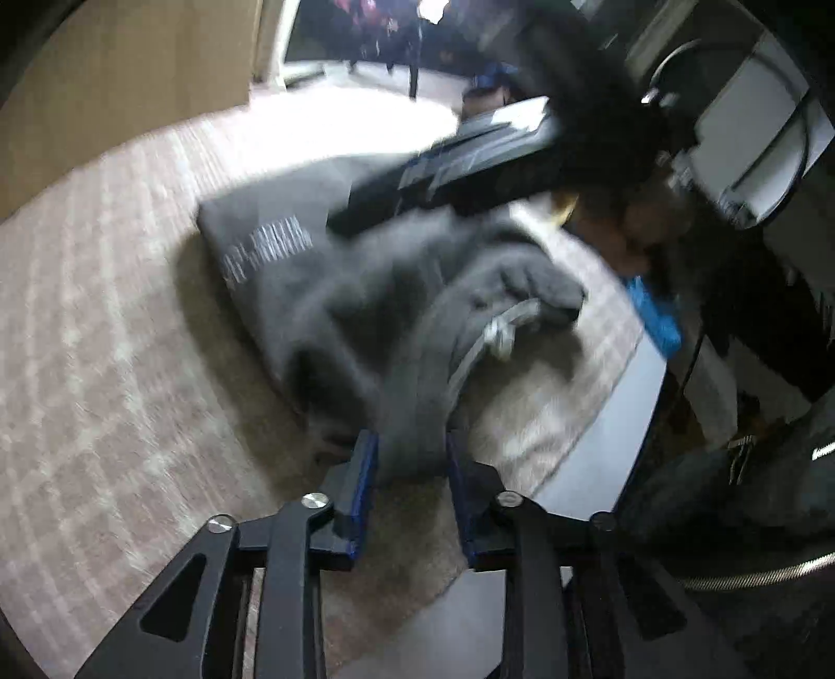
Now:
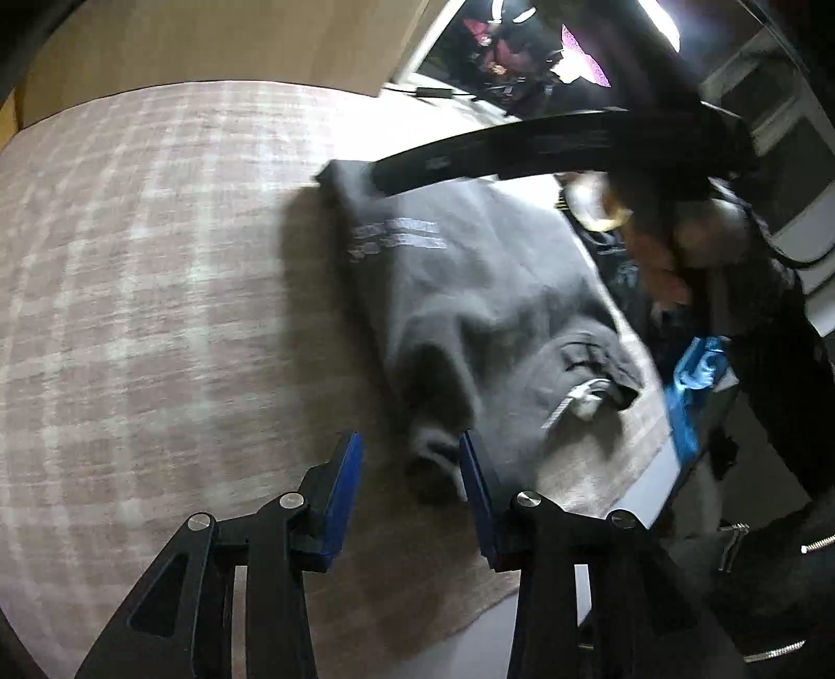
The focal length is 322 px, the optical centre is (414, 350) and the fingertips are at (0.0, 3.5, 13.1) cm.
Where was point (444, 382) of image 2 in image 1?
[327, 375]
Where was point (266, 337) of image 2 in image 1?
[184, 382]
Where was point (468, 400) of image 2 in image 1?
[354, 385]
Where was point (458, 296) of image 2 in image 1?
[328, 286]
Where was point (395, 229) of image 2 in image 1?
[259, 246]
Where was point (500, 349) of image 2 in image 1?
[389, 318]
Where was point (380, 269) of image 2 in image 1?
[252, 290]
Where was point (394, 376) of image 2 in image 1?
[282, 385]
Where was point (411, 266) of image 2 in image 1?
[279, 275]
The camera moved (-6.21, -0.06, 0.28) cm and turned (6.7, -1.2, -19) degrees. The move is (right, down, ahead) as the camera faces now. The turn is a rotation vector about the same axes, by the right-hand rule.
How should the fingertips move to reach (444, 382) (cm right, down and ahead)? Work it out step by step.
In image 1: (327, 375)
Lens distortion: small
Without the rotation = (327, 375) rotated by (-6.7, 1.2, 19) degrees = (324, 383)
Disparity in x = 324 − 444 = -120 px
Pixels from centre = 324 − 414 = -90 px
Depth = (focal length × move right − pixels from centre × move ahead) ÷ disparity = (322 × (-6.21) − (-90) × 0.28) ÷ (-120) = (-1999.62 − (-25.2)) ÷ (-120) = -1974.42 ÷ (-120) = 16.5 cm
Right of the camera = (x − centre x) × depth ÷ focal length = (444 − 414) × 16.5 ÷ 322 = 1.5 cm
Down from the camera = (y − centre y) × depth ÷ focal length = (382 − 350) × 16.5 ÷ 322 = 1.6 cm
Offset = (right, down, depth) − fingertips = (1.5, 1.6, 16.5) − (0.0, 3.5, 13.1) = (1.5, -1.9, 3.4) cm
Between the fingers? no
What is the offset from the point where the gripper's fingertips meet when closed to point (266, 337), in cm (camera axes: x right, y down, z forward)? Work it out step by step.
In image 1: (184, 382)
Lens distortion: too large to triangulate
Depth ≈ 16.5 cm
Right of the camera ≈ -8.2 cm
Down from the camera ≈ -0.7 cm
Offset = (right, down, depth) − fingertips = (-8.2, -0.7, 16.5) − (0.0, 3.5, 13.1) = (-8.2, -4.2, 3.4) cm
Between the fingers? no
